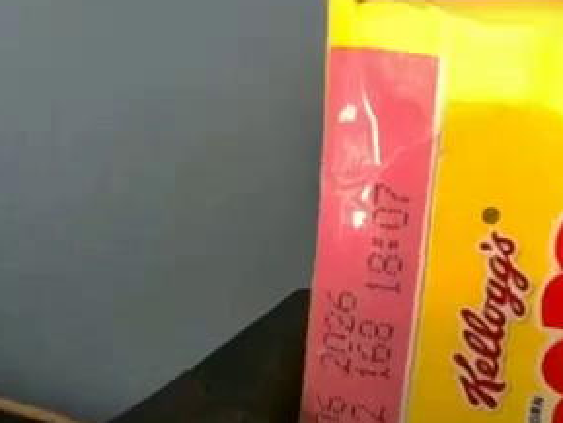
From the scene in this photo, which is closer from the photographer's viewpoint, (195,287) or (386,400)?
(386,400)

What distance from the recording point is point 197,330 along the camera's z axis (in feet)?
0.670

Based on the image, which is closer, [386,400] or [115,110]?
[386,400]

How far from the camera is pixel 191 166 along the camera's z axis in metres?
0.191

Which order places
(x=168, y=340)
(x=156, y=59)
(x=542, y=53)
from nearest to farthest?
1. (x=542, y=53)
2. (x=156, y=59)
3. (x=168, y=340)

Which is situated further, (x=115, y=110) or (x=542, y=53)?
(x=115, y=110)

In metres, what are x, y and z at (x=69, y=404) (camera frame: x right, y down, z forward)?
(-0.066, 0.061, 0.211)

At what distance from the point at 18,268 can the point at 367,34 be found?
165 mm

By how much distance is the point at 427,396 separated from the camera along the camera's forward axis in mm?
69

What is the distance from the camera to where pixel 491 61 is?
0.059 metres

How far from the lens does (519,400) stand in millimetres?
66

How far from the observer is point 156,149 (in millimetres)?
190

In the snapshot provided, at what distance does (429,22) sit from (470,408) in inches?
1.63

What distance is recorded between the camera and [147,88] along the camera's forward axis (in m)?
0.186

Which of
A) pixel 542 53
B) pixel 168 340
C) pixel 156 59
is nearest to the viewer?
pixel 542 53

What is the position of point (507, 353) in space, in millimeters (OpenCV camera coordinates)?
(24, 15, 65)

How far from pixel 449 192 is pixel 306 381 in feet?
0.090

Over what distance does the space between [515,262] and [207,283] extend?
146 mm

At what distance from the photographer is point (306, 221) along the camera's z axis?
0.195 m

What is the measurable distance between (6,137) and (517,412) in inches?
6.53

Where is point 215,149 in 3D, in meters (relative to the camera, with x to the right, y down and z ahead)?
(-0.019, -0.018, 0.190)

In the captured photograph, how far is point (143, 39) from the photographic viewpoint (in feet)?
0.599

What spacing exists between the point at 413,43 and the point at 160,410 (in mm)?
45
